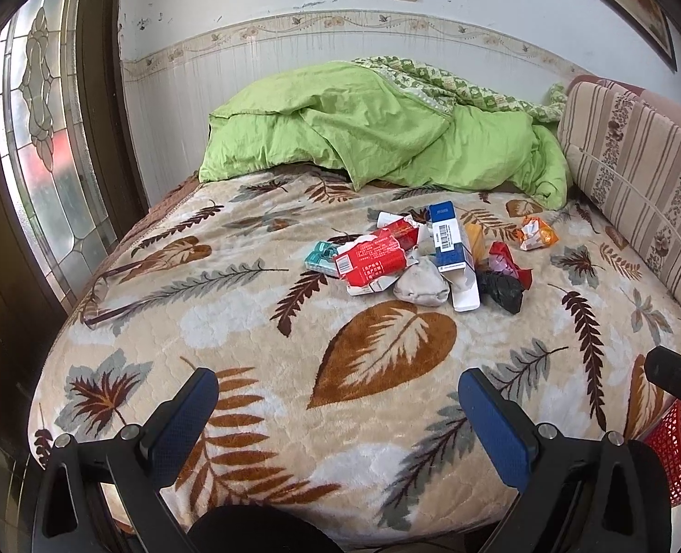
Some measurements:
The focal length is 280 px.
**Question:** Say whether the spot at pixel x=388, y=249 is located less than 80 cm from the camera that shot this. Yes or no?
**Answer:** Yes.

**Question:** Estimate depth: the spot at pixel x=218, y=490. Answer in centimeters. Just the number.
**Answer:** 16.1

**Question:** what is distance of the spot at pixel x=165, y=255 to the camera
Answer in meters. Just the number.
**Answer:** 0.429

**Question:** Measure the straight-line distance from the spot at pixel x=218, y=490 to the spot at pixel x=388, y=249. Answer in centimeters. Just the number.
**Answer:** 30.8

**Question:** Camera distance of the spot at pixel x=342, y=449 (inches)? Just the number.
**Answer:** 7.6

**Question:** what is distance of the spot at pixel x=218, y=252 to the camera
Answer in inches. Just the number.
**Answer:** 17.0

